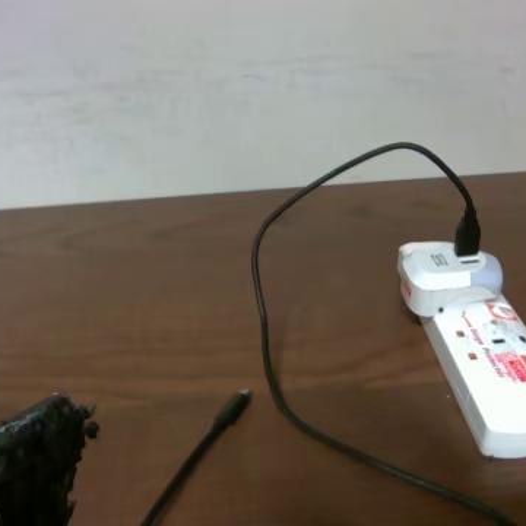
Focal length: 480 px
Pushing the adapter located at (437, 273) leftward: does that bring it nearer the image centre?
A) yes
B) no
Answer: A) yes
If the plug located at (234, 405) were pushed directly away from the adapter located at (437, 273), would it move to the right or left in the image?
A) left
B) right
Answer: A) left
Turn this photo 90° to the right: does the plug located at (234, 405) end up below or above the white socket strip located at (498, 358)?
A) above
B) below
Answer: A) above
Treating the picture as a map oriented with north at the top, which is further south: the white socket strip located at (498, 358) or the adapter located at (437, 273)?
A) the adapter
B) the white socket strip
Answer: B) the white socket strip
